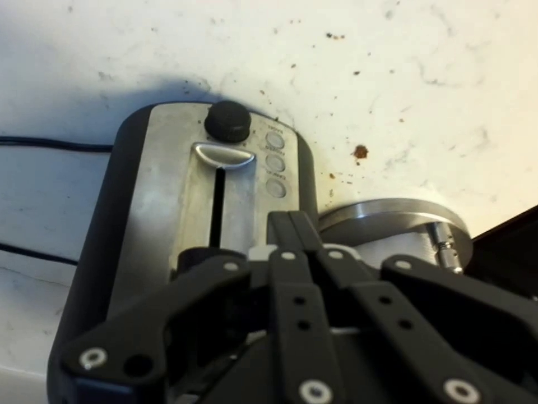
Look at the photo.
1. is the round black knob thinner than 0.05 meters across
Yep
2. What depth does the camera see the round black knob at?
0.238 meters
